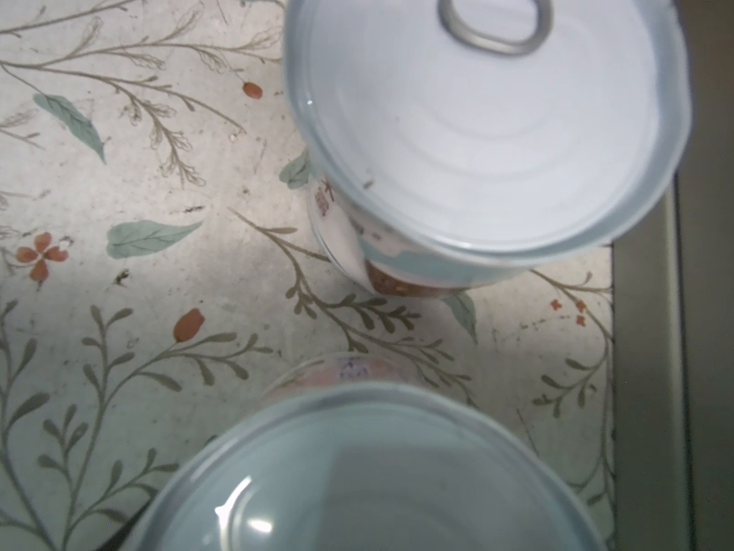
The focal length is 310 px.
Prompt: What is the distance between the camera and the spot at pixel x=636, y=69 (millimetres)?
Response: 62 mm

Prompt: I want to know how far the spot at pixel x=98, y=346 is from the camera. Report lengths in millimetres.
Response: 97 mm

Prompt: Identify the one closer to the camera: the spot at pixel x=617, y=27 or the spot at pixel x=119, y=512.
Response: the spot at pixel x=617, y=27

Prompt: Find the depth of the pink-labelled tin seen at x=481, y=124. Report lengths in millimetres.
Response: 57 mm

Prompt: What is the distance between the pink-labelled tin seen at x=481, y=124 and the spot at pixel x=472, y=336, measured point to point (millimetres)?
Response: 74 mm

Prompt: Where along the depth axis is the spot at pixel x=498, y=521, counting from the camera (millimetres)?
Response: 62 mm

